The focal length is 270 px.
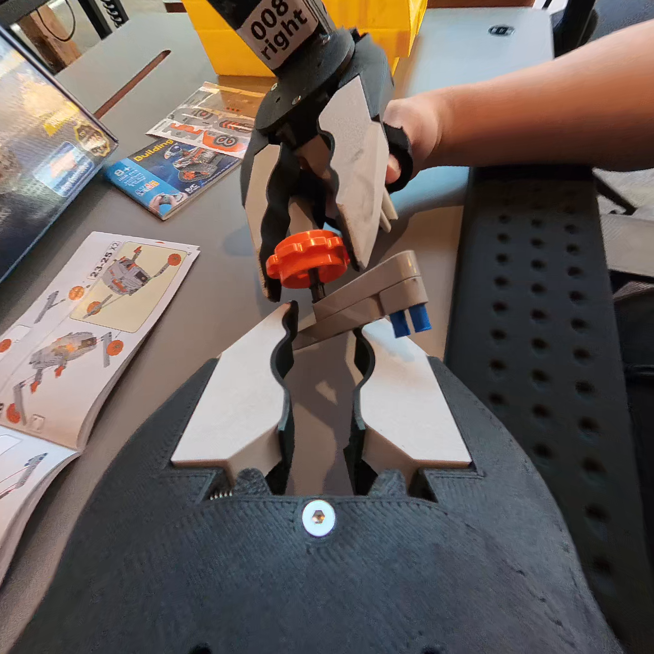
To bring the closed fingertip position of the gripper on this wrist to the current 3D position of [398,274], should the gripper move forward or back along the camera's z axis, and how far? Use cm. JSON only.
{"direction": "back", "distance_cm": 7.1}

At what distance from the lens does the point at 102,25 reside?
1622mm

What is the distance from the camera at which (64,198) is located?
271 millimetres

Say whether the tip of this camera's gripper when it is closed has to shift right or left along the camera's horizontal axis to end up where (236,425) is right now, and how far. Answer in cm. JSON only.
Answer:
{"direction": "left", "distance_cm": 2.3}

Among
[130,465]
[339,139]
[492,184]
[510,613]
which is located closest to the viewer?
[510,613]

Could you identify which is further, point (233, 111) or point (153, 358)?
point (233, 111)

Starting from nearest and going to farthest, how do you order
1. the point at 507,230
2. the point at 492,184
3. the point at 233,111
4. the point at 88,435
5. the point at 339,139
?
the point at 339,139 → the point at 88,435 → the point at 507,230 → the point at 492,184 → the point at 233,111

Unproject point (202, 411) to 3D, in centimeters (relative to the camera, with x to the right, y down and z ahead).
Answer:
(-3.4, 2.3, 7.5)

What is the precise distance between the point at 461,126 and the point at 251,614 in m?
0.290

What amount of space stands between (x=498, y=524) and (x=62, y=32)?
3.457 m

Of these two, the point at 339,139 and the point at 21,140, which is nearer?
the point at 339,139

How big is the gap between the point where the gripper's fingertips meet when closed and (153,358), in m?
0.155

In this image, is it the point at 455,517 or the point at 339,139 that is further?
the point at 339,139

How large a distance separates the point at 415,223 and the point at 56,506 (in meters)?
0.339

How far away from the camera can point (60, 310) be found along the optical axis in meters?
0.241

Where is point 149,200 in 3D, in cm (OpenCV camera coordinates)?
(-18.9, -13.5, 29.2)

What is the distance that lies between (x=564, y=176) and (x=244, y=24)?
269mm

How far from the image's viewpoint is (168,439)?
0.224ft

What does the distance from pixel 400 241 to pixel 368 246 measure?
0.492 feet

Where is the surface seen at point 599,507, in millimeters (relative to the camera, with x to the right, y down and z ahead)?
(135, 89, 135)

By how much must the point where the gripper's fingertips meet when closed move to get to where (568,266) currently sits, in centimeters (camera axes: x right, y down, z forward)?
(17.3, -2.9, 4.3)

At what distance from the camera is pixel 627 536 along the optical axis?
0.130 m

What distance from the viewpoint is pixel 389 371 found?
0.088m

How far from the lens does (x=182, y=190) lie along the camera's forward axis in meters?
0.297

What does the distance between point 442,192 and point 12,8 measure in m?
2.039

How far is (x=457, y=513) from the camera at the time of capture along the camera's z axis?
54 millimetres

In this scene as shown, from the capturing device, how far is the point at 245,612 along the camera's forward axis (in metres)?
0.040
